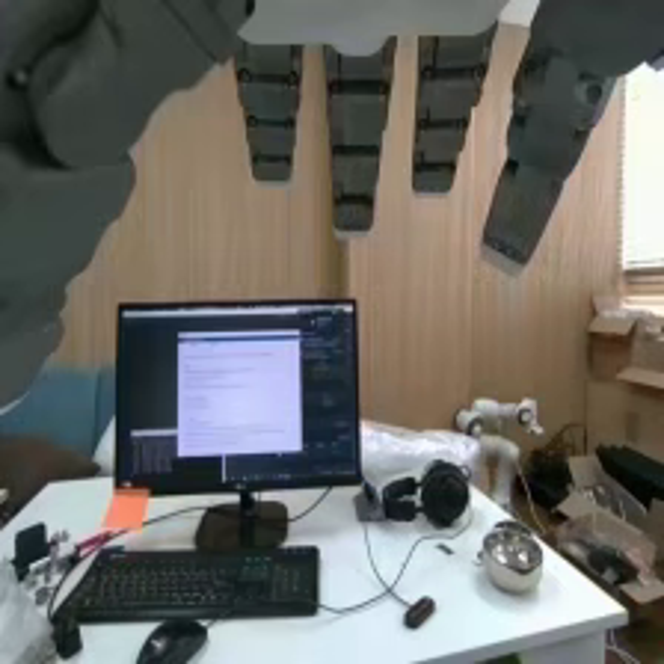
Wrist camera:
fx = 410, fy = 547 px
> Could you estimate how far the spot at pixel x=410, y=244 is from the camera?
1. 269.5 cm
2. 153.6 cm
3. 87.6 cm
1
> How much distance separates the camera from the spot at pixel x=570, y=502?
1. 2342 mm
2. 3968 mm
1
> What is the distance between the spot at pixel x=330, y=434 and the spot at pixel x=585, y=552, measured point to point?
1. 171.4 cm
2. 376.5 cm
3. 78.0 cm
1
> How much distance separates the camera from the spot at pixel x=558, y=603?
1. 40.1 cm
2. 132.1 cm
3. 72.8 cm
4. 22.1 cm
3
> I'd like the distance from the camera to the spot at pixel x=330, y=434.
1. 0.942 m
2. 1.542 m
1
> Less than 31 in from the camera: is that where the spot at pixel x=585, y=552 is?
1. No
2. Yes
1
